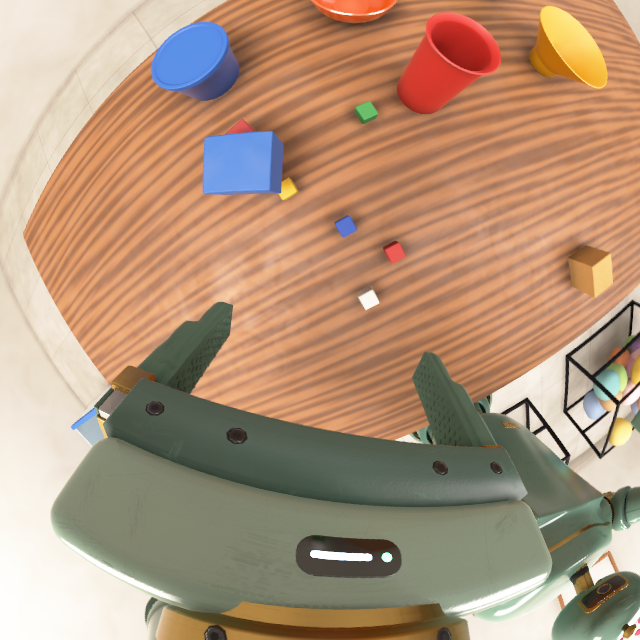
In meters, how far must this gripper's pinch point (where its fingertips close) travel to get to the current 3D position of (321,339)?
0.262

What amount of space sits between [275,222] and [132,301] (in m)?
0.292

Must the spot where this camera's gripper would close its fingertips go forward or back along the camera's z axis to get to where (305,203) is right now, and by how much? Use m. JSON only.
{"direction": "forward", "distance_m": 0.184}

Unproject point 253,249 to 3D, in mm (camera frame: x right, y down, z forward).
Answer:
(-92, -97, 363)

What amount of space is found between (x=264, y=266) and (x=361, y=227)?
0.469ft

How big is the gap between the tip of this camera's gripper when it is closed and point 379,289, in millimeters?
246

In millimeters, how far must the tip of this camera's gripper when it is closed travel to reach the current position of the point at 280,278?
245

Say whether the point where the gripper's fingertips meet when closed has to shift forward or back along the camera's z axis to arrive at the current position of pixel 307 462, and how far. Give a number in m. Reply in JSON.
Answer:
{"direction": "back", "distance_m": 0.099}

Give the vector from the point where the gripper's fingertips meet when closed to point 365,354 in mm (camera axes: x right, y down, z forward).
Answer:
(66, 40, 268)

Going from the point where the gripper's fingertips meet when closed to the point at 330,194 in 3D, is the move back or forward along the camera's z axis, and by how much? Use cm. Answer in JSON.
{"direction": "forward", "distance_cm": 17.8}

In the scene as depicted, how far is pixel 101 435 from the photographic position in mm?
1279

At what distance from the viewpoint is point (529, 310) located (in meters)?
0.376

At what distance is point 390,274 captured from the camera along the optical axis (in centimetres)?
36.9

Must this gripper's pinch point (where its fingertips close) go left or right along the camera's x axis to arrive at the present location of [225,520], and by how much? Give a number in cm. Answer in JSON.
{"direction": "left", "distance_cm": 2.0}

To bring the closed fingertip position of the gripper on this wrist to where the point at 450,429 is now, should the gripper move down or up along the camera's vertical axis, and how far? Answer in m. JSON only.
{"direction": "down", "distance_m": 0.034}

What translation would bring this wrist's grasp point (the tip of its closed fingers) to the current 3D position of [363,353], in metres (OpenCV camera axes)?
(0.063, 0.039, 0.268)

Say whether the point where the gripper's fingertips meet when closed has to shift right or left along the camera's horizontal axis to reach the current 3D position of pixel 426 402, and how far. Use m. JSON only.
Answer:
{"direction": "right", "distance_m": 0.051}

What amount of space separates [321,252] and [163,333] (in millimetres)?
304

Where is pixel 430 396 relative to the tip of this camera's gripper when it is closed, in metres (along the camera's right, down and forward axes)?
(0.052, 0.026, -0.022)

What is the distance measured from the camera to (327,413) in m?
0.472
